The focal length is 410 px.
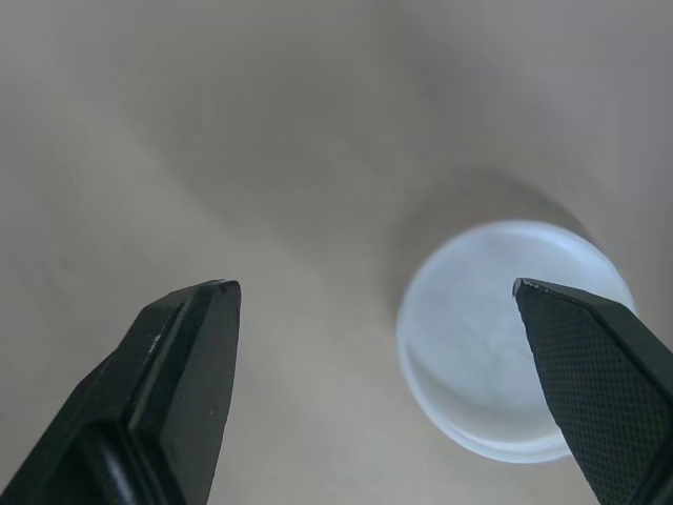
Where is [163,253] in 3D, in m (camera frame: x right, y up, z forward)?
(-0.052, 0.000, 0.124)

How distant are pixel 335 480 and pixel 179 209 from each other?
3.57 inches

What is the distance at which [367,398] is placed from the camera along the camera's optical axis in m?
0.118

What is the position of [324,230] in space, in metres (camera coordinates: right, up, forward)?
(-0.004, 0.007, 0.125)

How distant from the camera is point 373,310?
0.400 ft

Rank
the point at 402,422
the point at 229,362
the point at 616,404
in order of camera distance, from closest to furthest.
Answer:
the point at 616,404 → the point at 229,362 → the point at 402,422

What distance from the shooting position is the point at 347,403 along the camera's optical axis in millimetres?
117

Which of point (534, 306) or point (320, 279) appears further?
point (320, 279)

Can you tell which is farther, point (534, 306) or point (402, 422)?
point (402, 422)

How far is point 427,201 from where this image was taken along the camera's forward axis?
0.125 meters

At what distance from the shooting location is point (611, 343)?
66 millimetres

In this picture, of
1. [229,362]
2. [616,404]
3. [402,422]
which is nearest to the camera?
[616,404]

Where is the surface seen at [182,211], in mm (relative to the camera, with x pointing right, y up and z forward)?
(-47, 12, 126)

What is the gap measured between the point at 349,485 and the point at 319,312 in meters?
0.048

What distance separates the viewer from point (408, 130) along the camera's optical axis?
0.419 feet

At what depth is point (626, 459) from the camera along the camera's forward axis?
0.063 metres

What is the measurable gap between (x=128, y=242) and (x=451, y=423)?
0.358ft

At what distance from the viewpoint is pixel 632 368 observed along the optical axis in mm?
62

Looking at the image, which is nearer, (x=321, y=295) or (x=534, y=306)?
(x=534, y=306)

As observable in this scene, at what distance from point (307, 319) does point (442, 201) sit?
54 millimetres

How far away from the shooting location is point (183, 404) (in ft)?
0.200

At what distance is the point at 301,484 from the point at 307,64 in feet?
0.403
